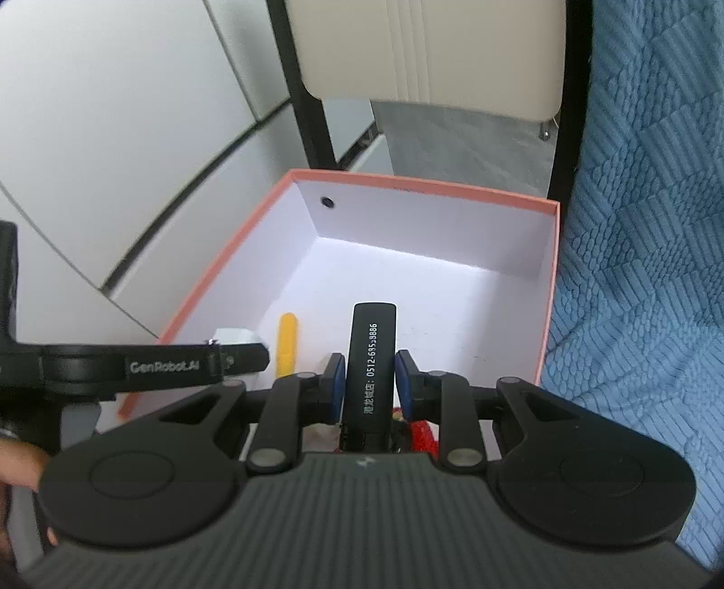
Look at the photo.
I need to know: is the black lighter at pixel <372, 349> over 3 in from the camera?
Yes
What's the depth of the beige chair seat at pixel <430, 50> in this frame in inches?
10.4
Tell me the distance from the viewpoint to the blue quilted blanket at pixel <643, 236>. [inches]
10.1
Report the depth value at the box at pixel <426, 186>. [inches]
13.0
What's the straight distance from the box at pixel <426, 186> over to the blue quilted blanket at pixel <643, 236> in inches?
9.6
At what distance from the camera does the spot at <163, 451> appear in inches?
2.0
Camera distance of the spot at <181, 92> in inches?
14.2
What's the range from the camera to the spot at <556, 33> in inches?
7.2
